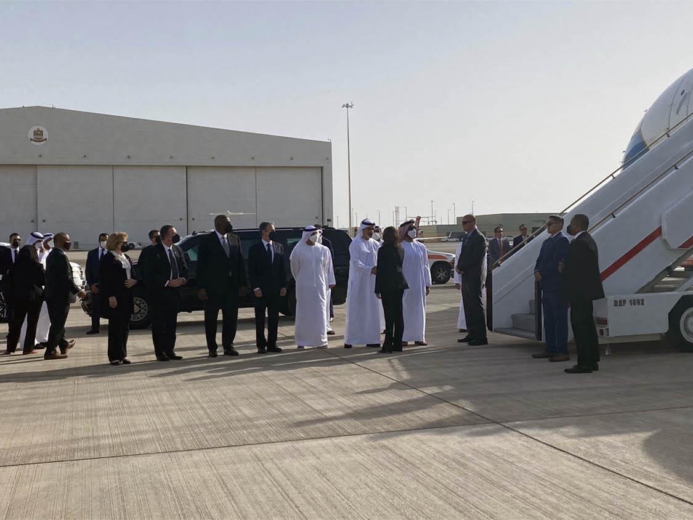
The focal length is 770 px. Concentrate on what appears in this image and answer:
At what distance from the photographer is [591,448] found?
5624 mm

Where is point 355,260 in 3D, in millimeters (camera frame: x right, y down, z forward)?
(143, 14, 11890)

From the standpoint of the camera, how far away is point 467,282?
11.6m

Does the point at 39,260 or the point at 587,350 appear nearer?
the point at 587,350

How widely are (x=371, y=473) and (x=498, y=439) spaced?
4.16 ft

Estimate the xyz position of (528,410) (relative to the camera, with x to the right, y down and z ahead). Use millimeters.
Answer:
(1626, 1347, 6911)

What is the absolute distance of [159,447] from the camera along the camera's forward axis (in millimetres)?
5943

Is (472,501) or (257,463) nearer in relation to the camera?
(472,501)

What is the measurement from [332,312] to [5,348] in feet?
19.9

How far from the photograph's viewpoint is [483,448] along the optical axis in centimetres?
569

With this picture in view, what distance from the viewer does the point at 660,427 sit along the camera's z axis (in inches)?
243

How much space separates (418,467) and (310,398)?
101 inches

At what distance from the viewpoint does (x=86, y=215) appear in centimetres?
5132

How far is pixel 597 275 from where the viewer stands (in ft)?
28.6

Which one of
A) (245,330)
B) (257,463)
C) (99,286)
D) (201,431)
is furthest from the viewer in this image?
(245,330)

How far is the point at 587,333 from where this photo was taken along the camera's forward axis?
8.79 metres

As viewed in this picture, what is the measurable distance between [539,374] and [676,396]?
1695mm

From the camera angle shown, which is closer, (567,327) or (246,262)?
(567,327)

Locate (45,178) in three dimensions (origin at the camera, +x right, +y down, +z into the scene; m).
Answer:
(-19.72, -5.30, 50.87)

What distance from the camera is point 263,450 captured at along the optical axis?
5.81m

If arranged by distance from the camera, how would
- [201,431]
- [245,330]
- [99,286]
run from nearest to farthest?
[201,431] < [99,286] < [245,330]

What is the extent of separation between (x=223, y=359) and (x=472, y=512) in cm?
673

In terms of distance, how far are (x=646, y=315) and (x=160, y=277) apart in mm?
6346
